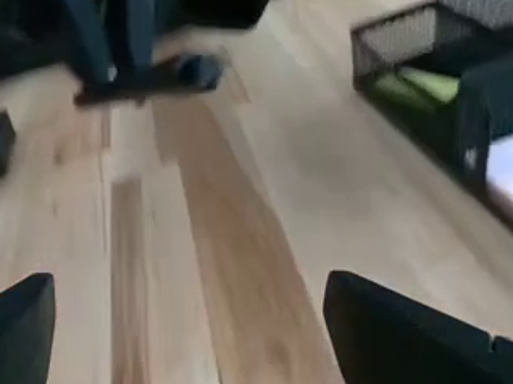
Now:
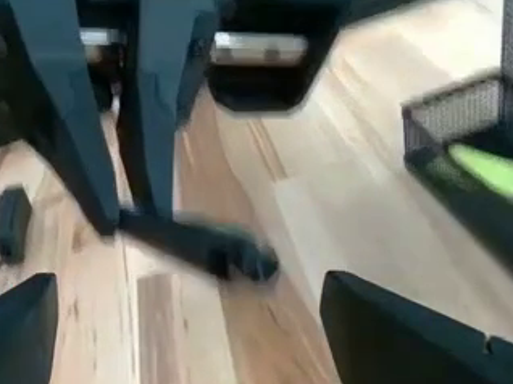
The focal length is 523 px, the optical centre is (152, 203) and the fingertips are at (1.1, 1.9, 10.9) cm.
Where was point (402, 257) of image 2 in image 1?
[349, 161]
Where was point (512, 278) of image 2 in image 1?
[441, 172]
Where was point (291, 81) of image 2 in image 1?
[249, 3]
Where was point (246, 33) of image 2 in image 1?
out of view
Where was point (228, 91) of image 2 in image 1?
[195, 9]
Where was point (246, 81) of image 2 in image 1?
[210, 3]
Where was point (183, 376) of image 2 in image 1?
[148, 255]
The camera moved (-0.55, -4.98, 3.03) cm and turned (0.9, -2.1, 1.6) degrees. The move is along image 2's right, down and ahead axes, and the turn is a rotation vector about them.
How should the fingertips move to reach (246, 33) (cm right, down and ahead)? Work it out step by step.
Match in image 1: out of view, so can't triangulate
Estimated depth ≈ 20.2 cm
Right of the camera = (x − centre x) × depth / focal length = (246 − 152) × 20.2 / 523 = 3.6 cm
Down from the camera = (y − centre y) × depth / focal length = (33 − 203) × 20.2 / 523 = -6.6 cm
From the fingertips = (right, down, depth) − fingertips = (3.6, -6.6, 20.2) − (1.1, 1.9, 10.9) = (2.5, -8.5, 9.3) cm
Between the fingers? no
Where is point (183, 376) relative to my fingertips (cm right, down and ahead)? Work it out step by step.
Match in image 1: (148, 255)
Lens distortion: small
With the camera's turn undone = (148, 255) rotated by (-0.9, 2.1, -1.6) degrees = (169, 263)
Disparity in y = 263 − 376 = -113 px
Pixels from centre = 263 − 203 = 60 px
Depth = (focal length × move down − pixels from centre × move ahead) / disparity = (523 × (-4.98) − 60 × 3.03) / (-113) = (-2604.54 − 181.8) / (-113) = -2786.34 / (-113) = 24.7 cm
Right of the camera = (x − centre x) × depth / focal length = (183 − 152) × 24.7 / 523 = 1.5 cm
Down from the camera = (y − centre y) × depth / focal length = (376 − 203) × 24.7 / 523 = 8.2 cm
From the fingertips = (right, down, depth) − fingertips = (1.5, 8.2, 24.7) − (1.1, 1.9, 10.9) = (0.4, 6.3, 13.8) cm
Between the fingers? no
